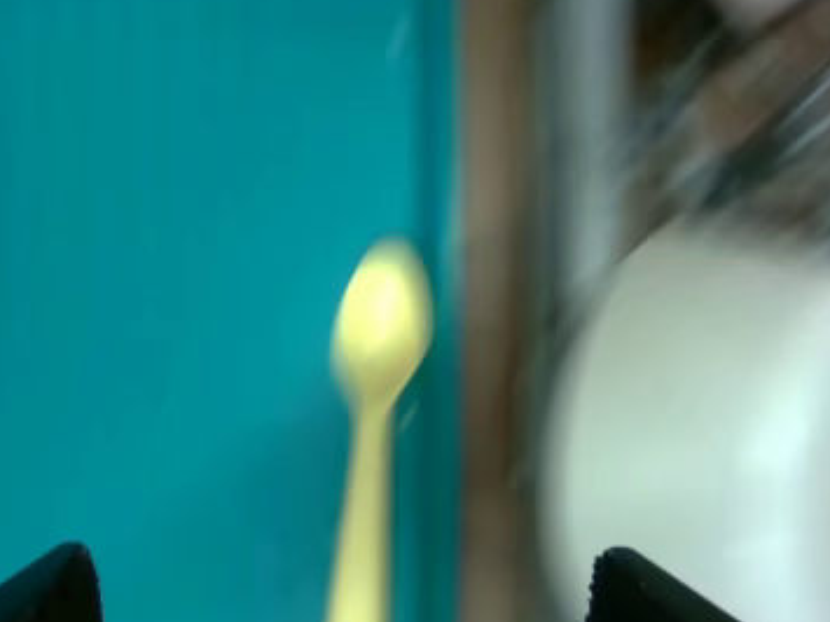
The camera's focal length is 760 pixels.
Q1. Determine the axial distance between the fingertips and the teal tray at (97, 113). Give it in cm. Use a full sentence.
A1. The gripper's remaining advance to be level with the teal tray at (97, 113) is 24.4 cm.

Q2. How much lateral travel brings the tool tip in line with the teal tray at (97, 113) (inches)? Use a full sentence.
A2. Centering the tool tip on the teal tray at (97, 113) calls for a sideways translation of 4.0 in left.

